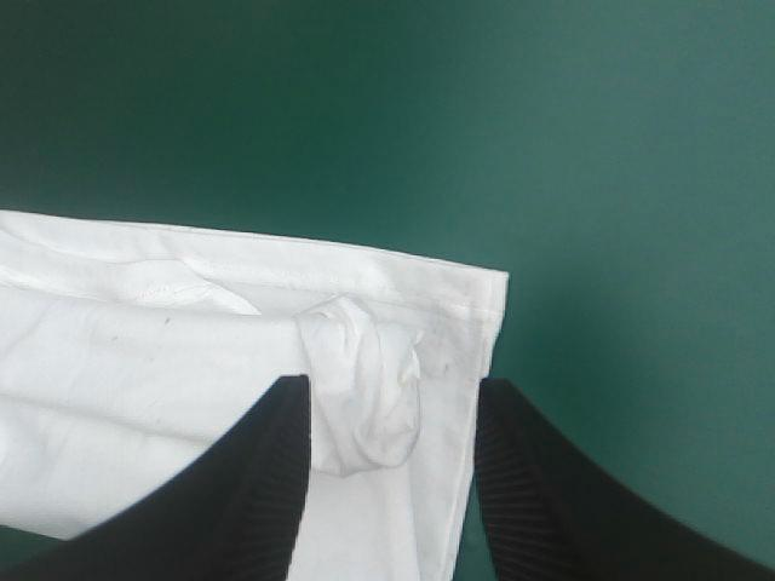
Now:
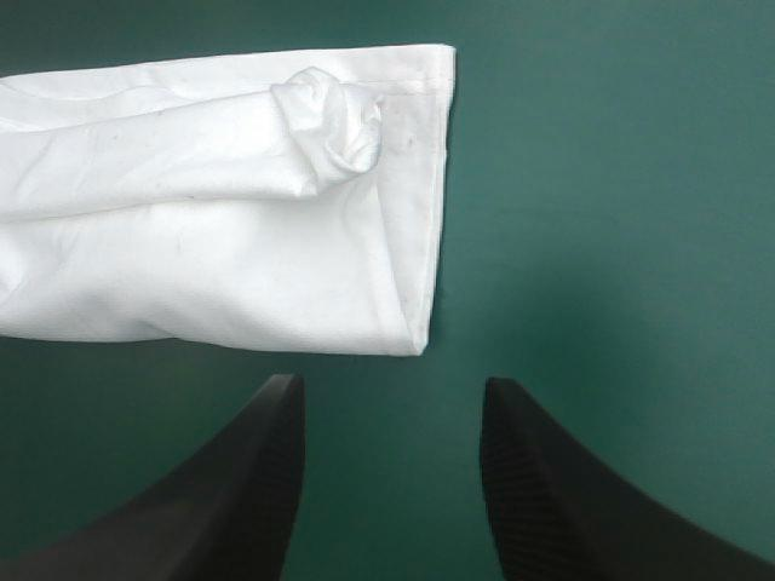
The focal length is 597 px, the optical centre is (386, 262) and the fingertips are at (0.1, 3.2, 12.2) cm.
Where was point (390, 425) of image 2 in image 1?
out of view
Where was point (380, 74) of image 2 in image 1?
[421, 289]
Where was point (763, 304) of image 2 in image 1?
out of view
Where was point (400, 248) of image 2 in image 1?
[425, 487]
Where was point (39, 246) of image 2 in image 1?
[24, 427]
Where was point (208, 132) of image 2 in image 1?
[221, 364]
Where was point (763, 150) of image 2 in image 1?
out of view
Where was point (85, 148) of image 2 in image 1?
[81, 338]
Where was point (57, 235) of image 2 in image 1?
[44, 425]
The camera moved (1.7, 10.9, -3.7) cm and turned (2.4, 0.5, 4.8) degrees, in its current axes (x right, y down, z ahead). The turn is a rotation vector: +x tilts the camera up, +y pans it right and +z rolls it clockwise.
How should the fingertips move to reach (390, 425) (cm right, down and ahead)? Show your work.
In image 1: out of view, so can't triangulate
Depth ≈ 27.6 cm
Right of the camera = (x - centre x) * depth / focal length = (390 - 386) * 27.6 / 597 = 0.2 cm
Down from the camera = (y - centre y) * depth / focal length = (425 - 262) * 27.6 / 597 = 7.5 cm
From the fingertips = (right, down, depth) - fingertips = (0.2, 7.5, 27.6) - (0.1, 3.2, 12.2) = (0.1, 4.3, 15.4) cm
Between the fingers? no
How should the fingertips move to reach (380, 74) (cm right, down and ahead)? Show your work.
In image 1: (421, 289)
Lens distortion: small
Corrected for the turn = (421, 289) rotated by (-2.4, -0.5, -4.8) degrees = (419, 311)
Shift in y = 311 - 74 = 237 px
Pixels from centre = 311 - 262 = 49 px
Depth = (focal length * move down - pixels from centre * move ahead) / shift = (597 * 10.9 - 49 * (-3.7)) / 237 = (6507.3 - (-181.3)) / 237 = 6688.6 / 237 = 28.2 cm
Right of the camera = (x - centre x) * depth / focal length = (380 - 386) * 28.2 / 597 = -0.3 cm
Down from the camera = (y - centre y) * depth / focal length = (74 - 262) * 28.2 / 597 = -8.9 cm
From the fingertips = (right, down, depth) - fingertips = (-0.3, -8.9, 28.2) - (0.1, 3.2, 12.2) = (-0.4, -12.1, 16.0) cm
Between the fingers? no
